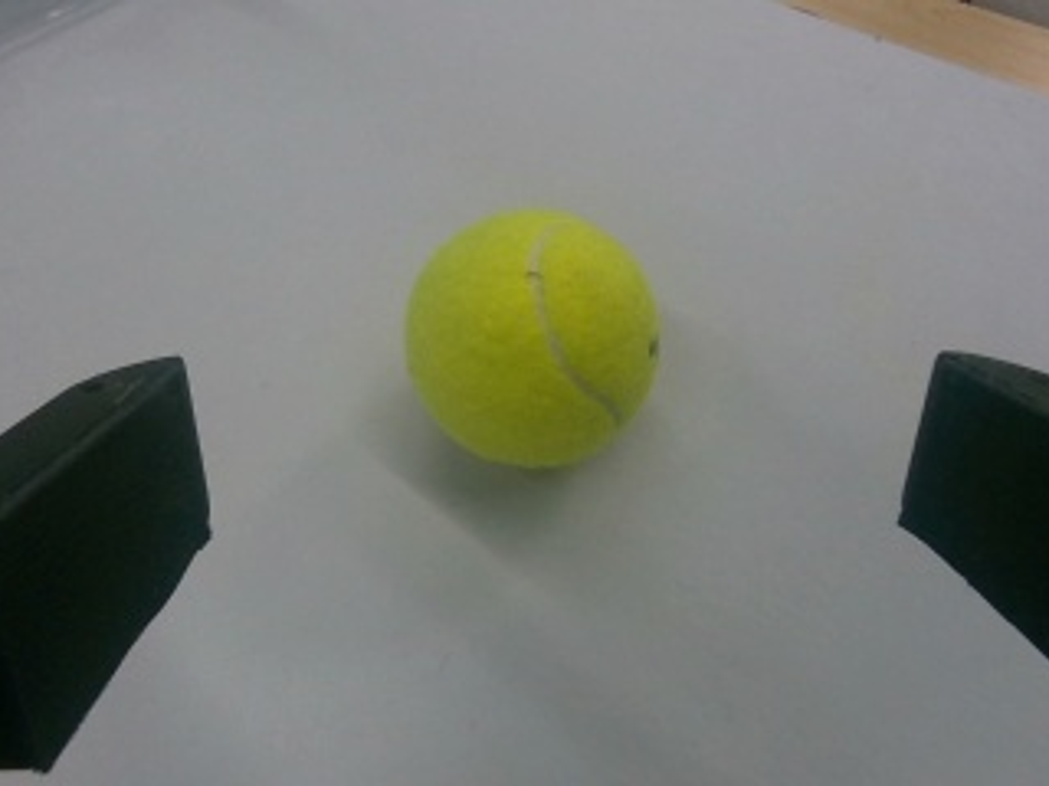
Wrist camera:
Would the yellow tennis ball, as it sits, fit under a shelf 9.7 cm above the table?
Yes
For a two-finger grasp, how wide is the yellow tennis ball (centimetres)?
6.0 cm
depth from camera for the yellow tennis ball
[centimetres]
15.6 cm
